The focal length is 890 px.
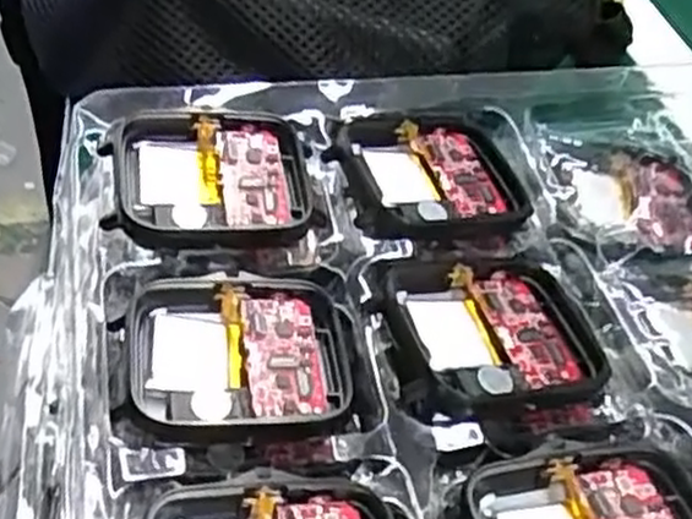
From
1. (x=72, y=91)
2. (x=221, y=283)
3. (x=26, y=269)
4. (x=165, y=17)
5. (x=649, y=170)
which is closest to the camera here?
(x=221, y=283)

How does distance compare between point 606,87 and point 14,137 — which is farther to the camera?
point 14,137

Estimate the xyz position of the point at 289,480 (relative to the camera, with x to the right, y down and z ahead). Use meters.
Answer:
(-0.010, 0.039, 0.156)

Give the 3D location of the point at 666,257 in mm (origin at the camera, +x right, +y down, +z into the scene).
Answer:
(79, 0, 225)

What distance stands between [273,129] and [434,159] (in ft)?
0.14

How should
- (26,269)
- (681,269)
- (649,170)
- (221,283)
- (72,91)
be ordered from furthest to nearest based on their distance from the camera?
(26,269)
(72,91)
(649,170)
(681,269)
(221,283)

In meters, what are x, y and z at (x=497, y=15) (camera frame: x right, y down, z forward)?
(0.063, -0.102, 0.376)

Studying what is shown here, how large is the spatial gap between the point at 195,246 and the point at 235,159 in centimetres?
2.7

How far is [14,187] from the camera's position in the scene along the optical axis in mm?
1364

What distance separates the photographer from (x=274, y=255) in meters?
0.20

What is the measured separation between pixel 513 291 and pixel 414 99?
0.07 meters

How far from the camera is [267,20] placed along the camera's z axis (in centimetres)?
35.3

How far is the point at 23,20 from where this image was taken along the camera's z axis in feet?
1.35

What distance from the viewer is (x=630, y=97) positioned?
0.849 ft

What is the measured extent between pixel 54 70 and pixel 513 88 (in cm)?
23.7

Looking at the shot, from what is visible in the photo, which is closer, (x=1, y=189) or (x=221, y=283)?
(x=221, y=283)

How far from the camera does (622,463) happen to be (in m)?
0.17

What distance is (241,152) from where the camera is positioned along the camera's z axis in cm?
21.1

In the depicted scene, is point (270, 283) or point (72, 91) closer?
point (270, 283)

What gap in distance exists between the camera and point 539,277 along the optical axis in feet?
0.67

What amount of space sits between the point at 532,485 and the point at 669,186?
0.11 m

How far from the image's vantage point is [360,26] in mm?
361

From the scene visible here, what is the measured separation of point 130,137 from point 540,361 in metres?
0.10
